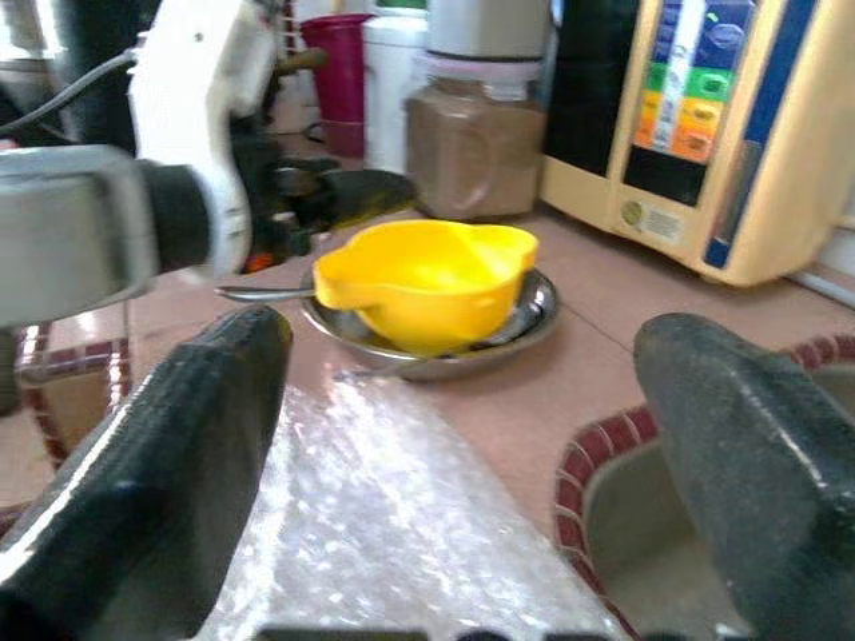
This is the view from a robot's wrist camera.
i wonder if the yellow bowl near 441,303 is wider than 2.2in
yep
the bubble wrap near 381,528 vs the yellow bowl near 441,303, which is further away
the yellow bowl
